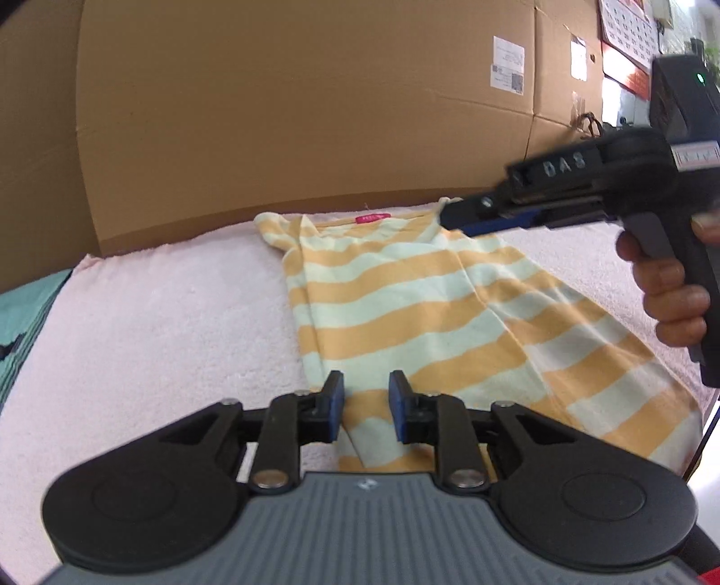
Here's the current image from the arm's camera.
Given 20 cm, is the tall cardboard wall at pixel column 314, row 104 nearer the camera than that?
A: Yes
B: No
B

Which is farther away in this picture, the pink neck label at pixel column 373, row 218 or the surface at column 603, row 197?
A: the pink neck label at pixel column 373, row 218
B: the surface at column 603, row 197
A

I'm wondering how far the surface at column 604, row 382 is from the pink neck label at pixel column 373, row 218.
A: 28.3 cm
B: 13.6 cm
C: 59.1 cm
A

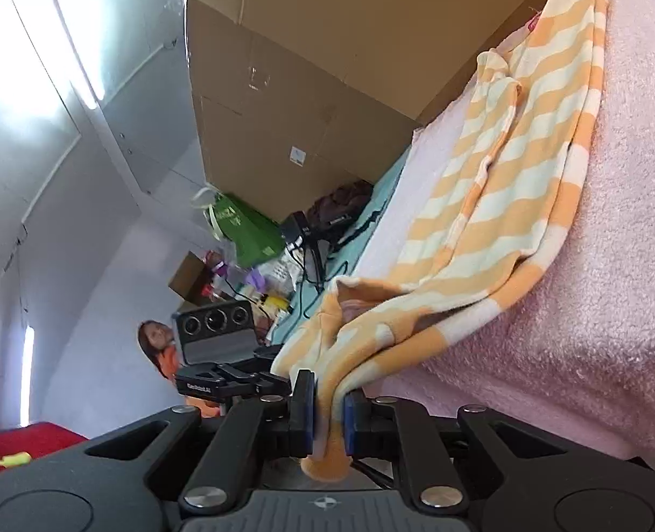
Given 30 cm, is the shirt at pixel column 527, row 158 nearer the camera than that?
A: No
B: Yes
B

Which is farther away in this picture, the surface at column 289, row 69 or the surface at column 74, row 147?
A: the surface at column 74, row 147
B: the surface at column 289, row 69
A

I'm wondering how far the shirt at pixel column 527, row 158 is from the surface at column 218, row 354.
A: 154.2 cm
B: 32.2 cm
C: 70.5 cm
B

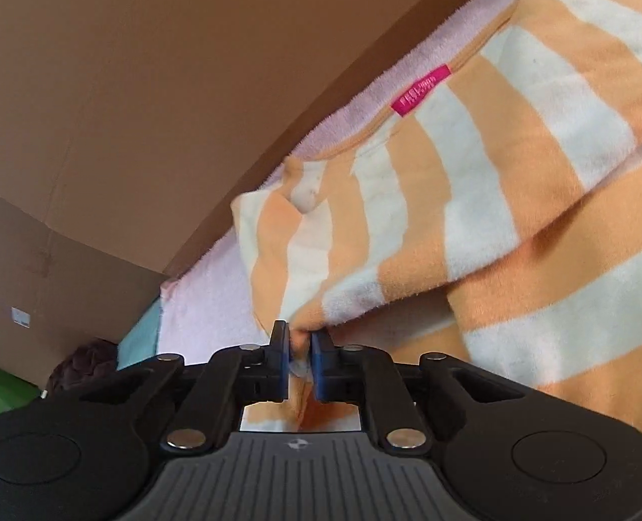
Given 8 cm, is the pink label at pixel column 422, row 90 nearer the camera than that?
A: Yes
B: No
B

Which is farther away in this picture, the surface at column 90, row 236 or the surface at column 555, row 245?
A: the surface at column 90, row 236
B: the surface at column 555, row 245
A

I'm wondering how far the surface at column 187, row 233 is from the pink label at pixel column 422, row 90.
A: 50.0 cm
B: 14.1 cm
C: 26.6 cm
C

